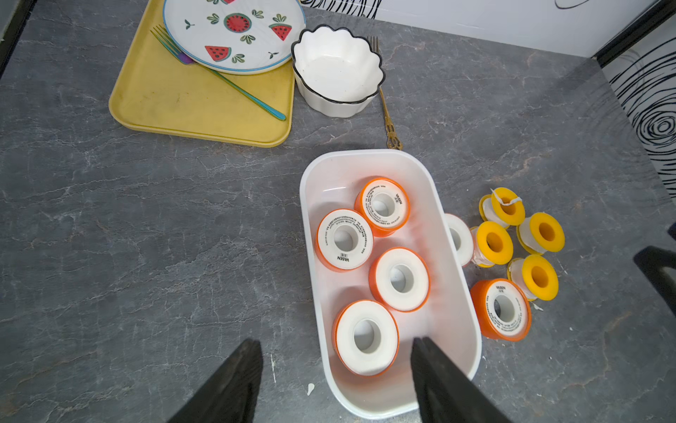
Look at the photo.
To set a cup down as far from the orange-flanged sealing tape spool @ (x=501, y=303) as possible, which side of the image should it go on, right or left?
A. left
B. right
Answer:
A
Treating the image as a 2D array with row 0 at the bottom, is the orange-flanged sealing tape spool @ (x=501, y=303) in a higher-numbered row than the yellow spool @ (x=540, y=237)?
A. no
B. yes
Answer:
A
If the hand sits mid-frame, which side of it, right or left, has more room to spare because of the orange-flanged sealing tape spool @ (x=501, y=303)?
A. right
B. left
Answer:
B
